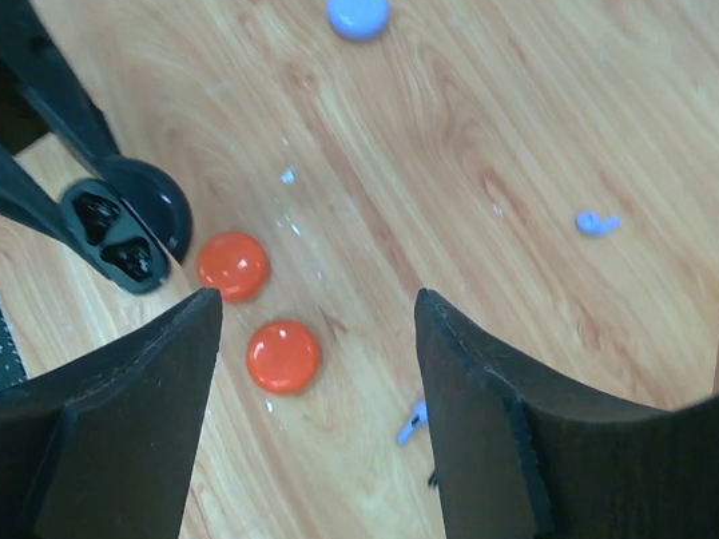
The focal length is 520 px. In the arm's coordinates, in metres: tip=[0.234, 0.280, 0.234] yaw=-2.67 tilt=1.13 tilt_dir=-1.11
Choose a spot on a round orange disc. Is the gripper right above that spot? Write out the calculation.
Round orange disc: pixel (285, 355)
Where the gripper would land: (319, 344)
Gap right in the picture ≈ -0.022 m
Gap up in the picture ≈ -0.007 m
Picture right, in the arm's axes = (cos(yaw), sin(yaw)) = (cos(-2.67), sin(-2.67)) = (-0.891, -0.454)
Picture up, in the arm's axes = (-sin(yaw), cos(yaw)) = (0.454, -0.891)
Move = gap right × picture right + gap up × picture up = -0.022 × (-0.891, -0.454) + (-0.007) × (0.454, -0.891) = (0.016, 0.016) m
Target = tip + move = (0.234, 0.280) + (0.016, 0.016) = (0.250, 0.296) m
Length of the move = √(0.016² + 0.016²) = 0.023 m
Lined up (within 0.02 m)? 0.023 ≥ 0.02, so no
